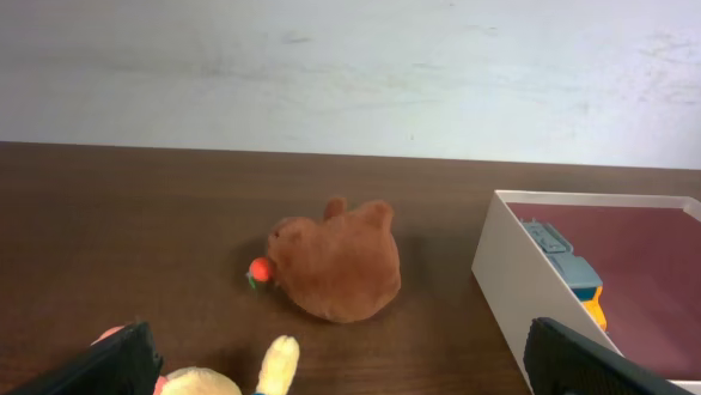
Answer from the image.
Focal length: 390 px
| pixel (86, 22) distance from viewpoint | 516mm |
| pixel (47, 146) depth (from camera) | 582mm |
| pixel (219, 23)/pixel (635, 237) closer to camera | Pixel (635, 237) |
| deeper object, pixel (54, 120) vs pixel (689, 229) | Pixel (54, 120) |
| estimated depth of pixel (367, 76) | 574mm |
